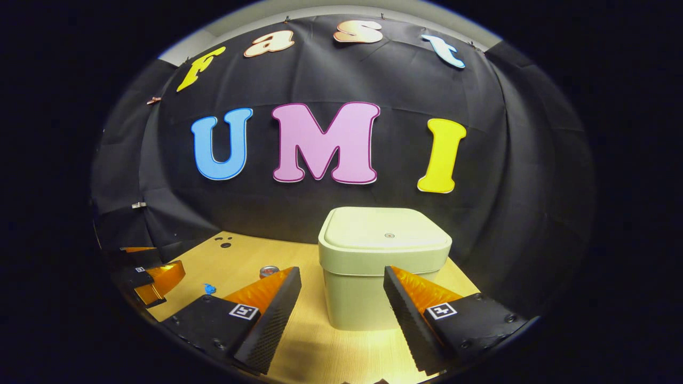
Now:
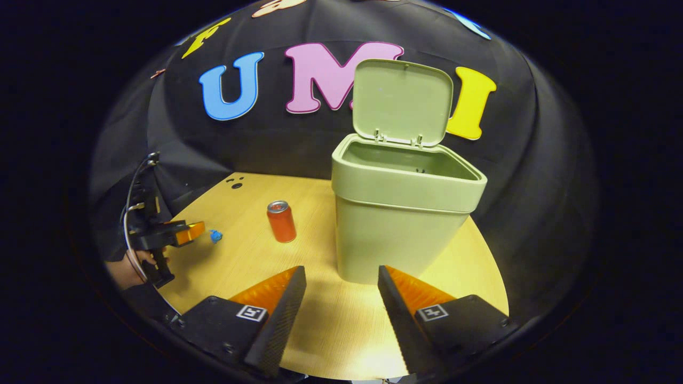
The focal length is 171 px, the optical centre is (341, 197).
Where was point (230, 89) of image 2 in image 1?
[220, 146]
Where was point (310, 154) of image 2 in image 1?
[296, 221]
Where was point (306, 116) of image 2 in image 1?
[291, 185]
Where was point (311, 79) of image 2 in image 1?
[296, 146]
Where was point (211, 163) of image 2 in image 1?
[200, 219]
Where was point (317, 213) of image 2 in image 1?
[306, 276]
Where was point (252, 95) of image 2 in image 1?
[241, 158]
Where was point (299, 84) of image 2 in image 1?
[284, 151]
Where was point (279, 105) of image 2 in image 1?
[266, 172]
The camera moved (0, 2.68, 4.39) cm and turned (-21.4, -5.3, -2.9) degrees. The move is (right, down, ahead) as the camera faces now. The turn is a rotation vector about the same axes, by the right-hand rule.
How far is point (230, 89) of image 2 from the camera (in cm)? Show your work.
In image 1: (220, 146)
Lens distortion: too large to triangulate
Depth by eye: about 39.2 cm
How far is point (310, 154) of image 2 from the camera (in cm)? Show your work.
In image 1: (296, 221)
Lens distortion: too large to triangulate
Depth by eye: about 61.7 cm
